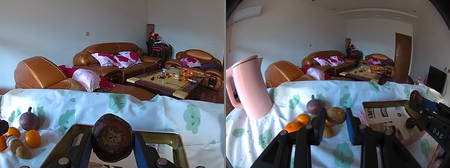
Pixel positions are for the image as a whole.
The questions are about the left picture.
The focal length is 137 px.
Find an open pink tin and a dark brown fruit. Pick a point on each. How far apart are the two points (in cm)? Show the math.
Open pink tin: pixel (177, 144), depth: about 21.7 cm
Dark brown fruit: pixel (112, 139), depth: about 11.0 cm
Difference across the image: about 12.8 cm
Depth difference = 21.7 - 11.0 = 10.7 cm
Straight-line distance = sqrt(difference across the image^2 + depth difference^2) = sqrt(12.8^2 + 10.7^2) = 16.7 cm
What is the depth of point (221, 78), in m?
2.31
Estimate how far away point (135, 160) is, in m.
0.22
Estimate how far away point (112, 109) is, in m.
0.30
